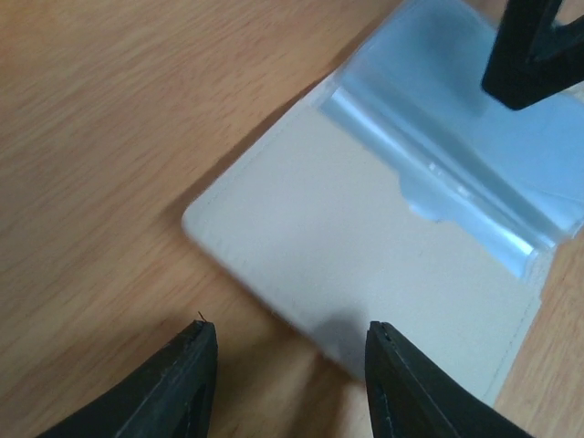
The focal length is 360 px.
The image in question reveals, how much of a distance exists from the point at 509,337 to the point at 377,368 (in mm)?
58

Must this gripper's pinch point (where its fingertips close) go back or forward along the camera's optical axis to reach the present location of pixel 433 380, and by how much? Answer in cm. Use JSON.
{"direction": "back", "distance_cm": 3.1}

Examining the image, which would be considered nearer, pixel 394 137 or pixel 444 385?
pixel 444 385

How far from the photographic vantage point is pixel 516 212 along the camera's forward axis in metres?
0.123

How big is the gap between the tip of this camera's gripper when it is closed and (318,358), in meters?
0.014

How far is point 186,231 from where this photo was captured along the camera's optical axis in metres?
0.104

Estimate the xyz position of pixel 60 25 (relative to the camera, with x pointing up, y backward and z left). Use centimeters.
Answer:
(6.6, -12.3, 7.9)

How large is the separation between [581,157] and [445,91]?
0.057 m

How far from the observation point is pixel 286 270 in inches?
4.04

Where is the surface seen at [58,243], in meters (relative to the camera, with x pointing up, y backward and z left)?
(-0.008, -0.100, 0.065)

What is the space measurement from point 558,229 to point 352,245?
0.250ft

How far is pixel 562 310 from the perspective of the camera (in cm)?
12.4

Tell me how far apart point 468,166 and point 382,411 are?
86 millimetres

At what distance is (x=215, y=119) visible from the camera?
12.2cm

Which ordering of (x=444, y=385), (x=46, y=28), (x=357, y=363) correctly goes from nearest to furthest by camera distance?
(x=444, y=385) → (x=357, y=363) → (x=46, y=28)

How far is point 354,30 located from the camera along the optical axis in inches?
5.81

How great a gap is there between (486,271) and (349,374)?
0.056 m

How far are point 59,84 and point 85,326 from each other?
0.078m

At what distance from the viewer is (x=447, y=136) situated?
0.124m

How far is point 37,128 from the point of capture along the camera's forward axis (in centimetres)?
11.0

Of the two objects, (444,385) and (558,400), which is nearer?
(444,385)

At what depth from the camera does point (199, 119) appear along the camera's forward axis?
0.397ft

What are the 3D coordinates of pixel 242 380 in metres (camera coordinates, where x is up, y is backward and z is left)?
(-0.045, -0.098, 0.013)

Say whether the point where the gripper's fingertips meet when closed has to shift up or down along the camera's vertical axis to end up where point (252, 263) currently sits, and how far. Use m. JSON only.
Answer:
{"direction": "up", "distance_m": 0.021}

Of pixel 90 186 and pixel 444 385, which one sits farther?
pixel 90 186

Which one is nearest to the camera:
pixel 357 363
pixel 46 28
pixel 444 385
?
pixel 444 385

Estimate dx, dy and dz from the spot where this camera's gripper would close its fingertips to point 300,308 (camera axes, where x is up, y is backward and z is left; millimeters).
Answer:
(8, -6, -3)
